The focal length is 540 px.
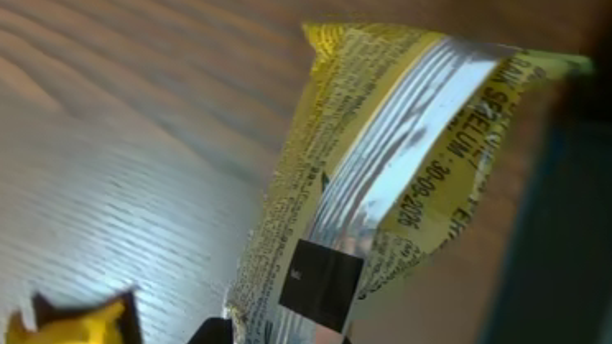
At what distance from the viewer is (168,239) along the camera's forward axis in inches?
9.94

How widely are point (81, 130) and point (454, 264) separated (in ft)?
0.602

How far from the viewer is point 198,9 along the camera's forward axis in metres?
0.233

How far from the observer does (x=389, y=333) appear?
0.257 meters

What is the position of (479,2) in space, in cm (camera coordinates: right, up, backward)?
(7.3, 7.2, -22.9)

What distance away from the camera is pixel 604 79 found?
9.20 inches

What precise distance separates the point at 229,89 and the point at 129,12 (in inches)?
2.26

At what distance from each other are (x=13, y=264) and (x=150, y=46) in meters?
0.129

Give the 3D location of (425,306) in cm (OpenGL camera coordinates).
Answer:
(5.5, -6.2, -25.4)

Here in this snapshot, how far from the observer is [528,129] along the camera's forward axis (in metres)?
0.238

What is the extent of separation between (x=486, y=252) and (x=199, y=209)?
13.2 centimetres

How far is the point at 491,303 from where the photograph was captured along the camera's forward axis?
25.3cm

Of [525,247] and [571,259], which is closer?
[571,259]

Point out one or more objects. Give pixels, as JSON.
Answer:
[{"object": "packet", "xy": [395, 172]}]

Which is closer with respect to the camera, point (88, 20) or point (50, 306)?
point (88, 20)

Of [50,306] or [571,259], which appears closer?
[571,259]

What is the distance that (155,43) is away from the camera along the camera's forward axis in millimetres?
236

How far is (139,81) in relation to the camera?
0.785ft
